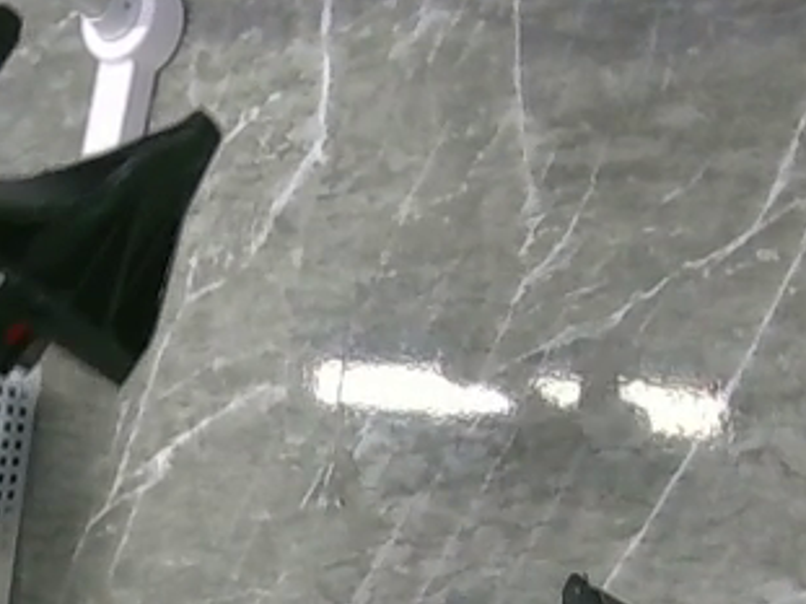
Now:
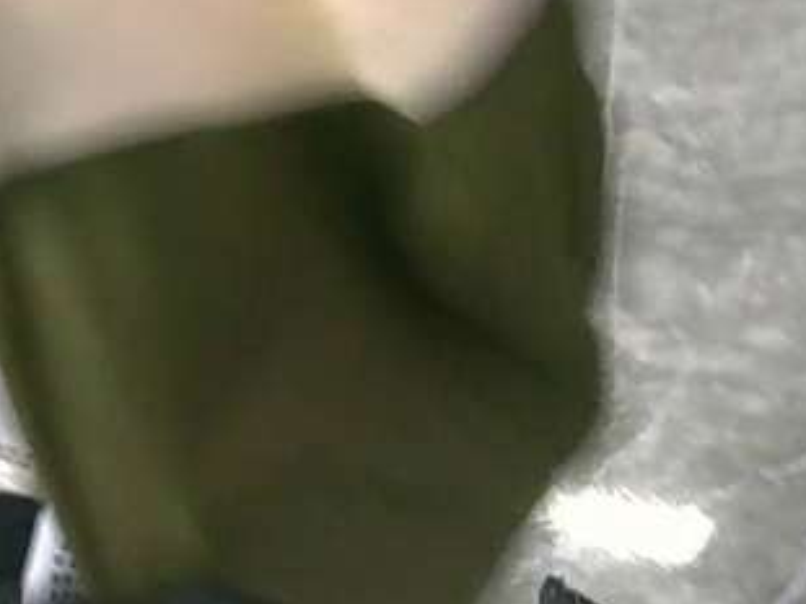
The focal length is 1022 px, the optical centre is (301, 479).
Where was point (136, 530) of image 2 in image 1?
moved
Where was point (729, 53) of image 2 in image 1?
out of view
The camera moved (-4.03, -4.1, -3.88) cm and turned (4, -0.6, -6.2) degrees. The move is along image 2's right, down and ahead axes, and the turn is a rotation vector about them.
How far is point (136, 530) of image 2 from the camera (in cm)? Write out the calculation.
Match in image 1: it moved, so can't triangulate
Estimated depth ≈ 20.4 cm
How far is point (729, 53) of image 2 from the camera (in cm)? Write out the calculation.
Match in image 1: out of view, so can't triangulate
Estimated depth ≈ 53.1 cm
